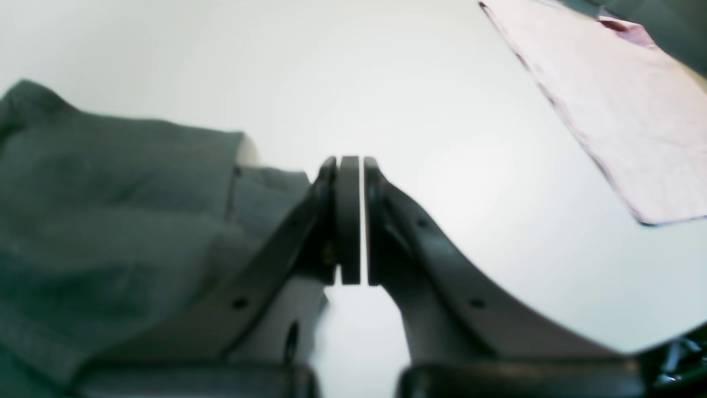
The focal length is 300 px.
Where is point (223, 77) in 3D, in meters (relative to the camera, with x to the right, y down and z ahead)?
(-0.109, -0.102, 0.252)

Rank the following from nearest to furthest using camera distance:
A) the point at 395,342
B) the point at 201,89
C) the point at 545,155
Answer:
the point at 395,342 → the point at 201,89 → the point at 545,155

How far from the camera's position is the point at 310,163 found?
228 millimetres

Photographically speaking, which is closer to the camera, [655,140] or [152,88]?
[152,88]

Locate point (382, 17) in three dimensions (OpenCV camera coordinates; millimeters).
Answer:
(37, -241, 400)

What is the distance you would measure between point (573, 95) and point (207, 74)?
0.495 m

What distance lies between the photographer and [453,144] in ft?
0.966

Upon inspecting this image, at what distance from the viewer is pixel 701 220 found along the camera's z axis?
37.1 cm

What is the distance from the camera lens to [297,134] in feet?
0.791

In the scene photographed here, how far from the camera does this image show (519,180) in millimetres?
295

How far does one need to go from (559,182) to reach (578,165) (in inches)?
2.25

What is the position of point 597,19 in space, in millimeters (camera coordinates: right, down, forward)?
(627, -463, 770)

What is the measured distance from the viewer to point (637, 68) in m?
0.641

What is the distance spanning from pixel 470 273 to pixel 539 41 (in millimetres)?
636

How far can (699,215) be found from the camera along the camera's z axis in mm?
375

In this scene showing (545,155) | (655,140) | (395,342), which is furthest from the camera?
(655,140)

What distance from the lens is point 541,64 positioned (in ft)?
1.561

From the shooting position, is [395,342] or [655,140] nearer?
[395,342]

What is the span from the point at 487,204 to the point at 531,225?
1.73 inches

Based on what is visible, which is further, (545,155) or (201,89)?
(545,155)

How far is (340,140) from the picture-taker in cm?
25.1

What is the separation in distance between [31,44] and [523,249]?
0.405 meters

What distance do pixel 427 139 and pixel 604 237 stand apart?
0.195 metres
